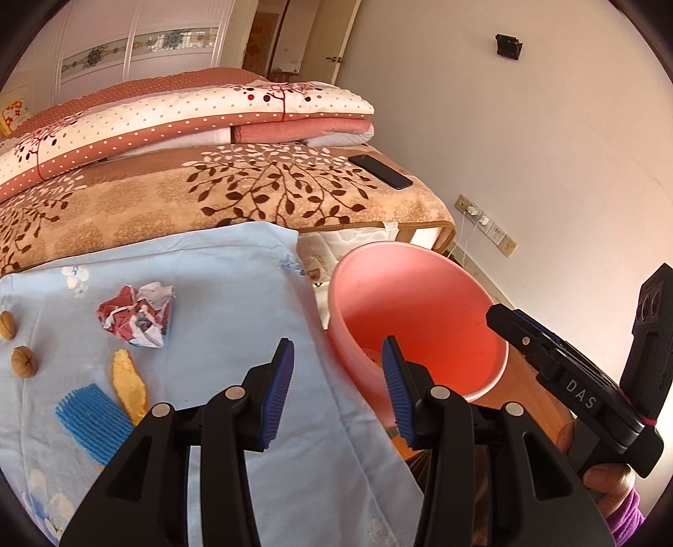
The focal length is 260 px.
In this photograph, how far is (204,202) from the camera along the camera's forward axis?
345mm

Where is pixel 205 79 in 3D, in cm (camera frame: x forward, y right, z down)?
(89.3, -66.8, -100.2)

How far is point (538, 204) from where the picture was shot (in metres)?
0.90

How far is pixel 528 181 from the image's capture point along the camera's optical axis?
3.011 ft

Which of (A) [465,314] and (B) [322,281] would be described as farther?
(B) [322,281]

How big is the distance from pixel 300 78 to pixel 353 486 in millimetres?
3532

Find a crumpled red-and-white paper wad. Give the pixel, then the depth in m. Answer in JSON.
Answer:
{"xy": [137, 316], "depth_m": 0.165}

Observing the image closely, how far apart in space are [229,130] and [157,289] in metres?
0.43

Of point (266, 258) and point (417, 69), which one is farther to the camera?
point (417, 69)

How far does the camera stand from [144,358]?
17.9 centimetres

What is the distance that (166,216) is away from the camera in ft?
1.02

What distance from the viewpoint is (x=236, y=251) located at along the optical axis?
0.29 m

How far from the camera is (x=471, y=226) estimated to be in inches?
49.29

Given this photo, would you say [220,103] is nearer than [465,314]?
No

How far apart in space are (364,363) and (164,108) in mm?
569

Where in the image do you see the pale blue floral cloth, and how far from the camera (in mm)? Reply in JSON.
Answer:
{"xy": [236, 295], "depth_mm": 258}

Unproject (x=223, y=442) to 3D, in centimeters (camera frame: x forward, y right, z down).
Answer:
(5.3, -3.0, 4.4)

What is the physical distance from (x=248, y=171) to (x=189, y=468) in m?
0.44

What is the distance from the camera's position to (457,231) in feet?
4.39
